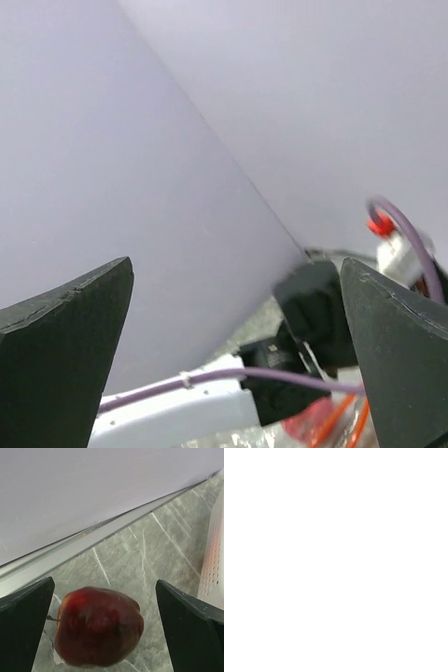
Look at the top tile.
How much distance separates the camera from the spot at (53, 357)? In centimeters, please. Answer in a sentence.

The distance from the camera to the spot at (53, 357) is 9.4cm.

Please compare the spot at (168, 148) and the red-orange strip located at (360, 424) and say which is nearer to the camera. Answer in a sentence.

From the camera's viewpoint, the closer of the spot at (168, 148) and the red-orange strip located at (360, 424) is the red-orange strip located at (360, 424).

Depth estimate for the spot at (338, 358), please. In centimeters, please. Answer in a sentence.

From the viewpoint of this photo, the spot at (338, 358) is 36.2cm away.

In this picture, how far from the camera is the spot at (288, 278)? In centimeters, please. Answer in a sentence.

Looking through the camera, the spot at (288, 278) is about 37.4cm away.

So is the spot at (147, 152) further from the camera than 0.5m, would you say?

Yes

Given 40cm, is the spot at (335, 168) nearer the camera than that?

No

